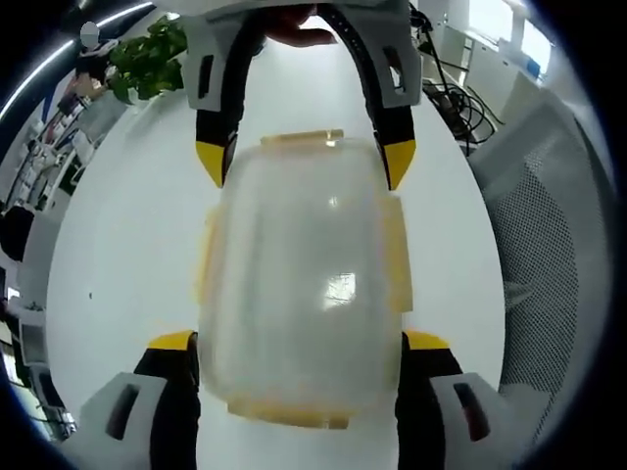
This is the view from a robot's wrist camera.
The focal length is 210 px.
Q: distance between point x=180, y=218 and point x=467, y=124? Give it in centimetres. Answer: 60.3 cm.
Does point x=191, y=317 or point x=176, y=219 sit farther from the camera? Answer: Point x=176, y=219.
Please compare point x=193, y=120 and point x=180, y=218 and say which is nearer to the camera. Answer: Point x=180, y=218.
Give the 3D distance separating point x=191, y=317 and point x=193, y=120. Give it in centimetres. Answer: 36.7 cm.
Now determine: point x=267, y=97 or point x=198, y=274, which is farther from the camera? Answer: Point x=267, y=97.
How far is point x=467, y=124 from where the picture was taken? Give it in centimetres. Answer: 33.1 cm.
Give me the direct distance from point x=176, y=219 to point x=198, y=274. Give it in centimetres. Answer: 8.9 cm.
